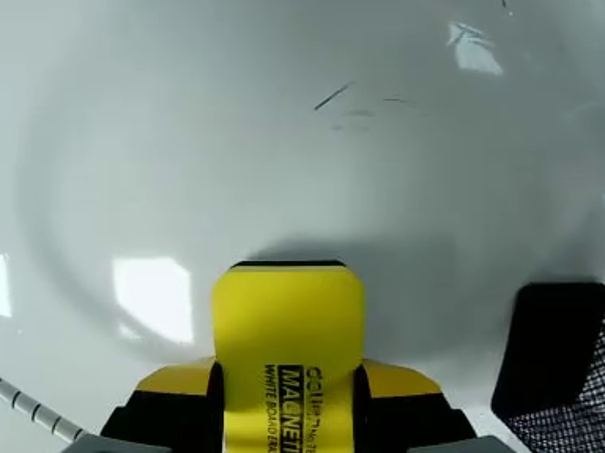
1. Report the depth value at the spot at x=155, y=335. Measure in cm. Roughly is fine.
About 13 cm.
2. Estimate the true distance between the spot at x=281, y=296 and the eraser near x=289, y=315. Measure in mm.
About 6 mm.
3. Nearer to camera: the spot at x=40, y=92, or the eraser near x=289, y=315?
The eraser near x=289, y=315.
